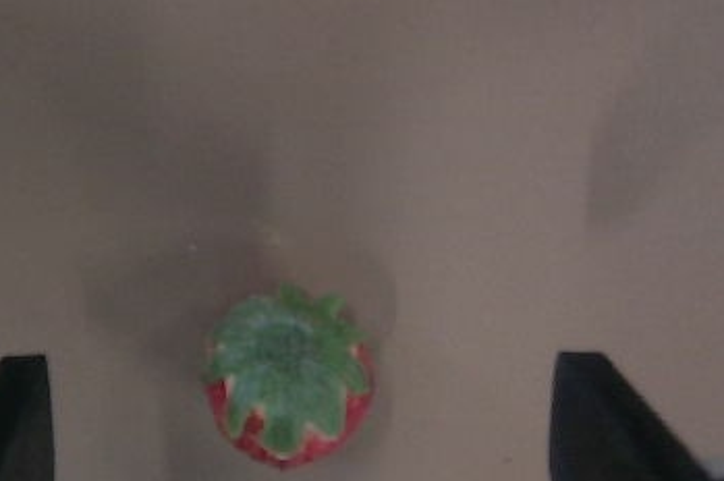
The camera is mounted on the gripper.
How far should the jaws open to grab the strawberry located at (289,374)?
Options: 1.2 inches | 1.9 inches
1.2 inches
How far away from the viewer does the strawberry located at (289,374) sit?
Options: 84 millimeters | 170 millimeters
170 millimeters
